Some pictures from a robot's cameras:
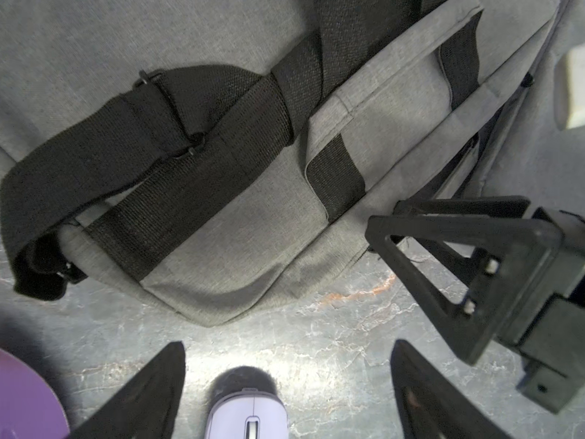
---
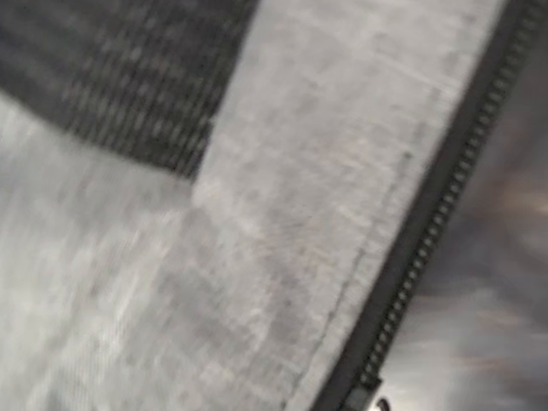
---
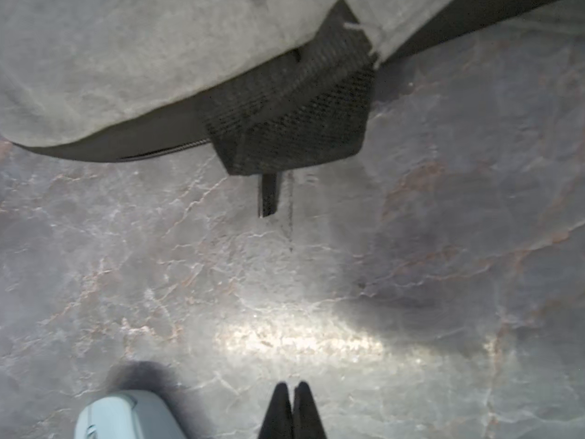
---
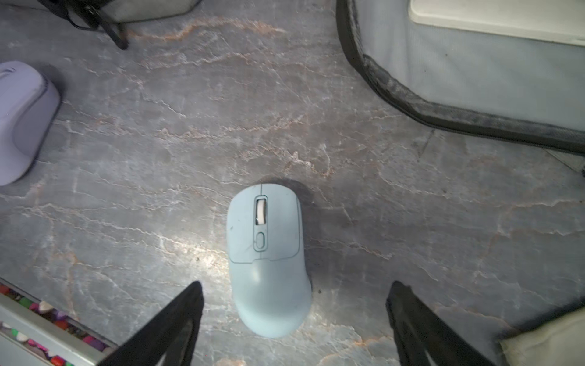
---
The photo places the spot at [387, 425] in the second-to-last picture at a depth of 13 centimetres.
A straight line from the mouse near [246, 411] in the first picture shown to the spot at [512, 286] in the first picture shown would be 17 centimetres long.
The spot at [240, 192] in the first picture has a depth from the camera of 14 centimetres.
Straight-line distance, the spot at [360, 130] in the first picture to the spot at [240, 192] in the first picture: 10 centimetres.
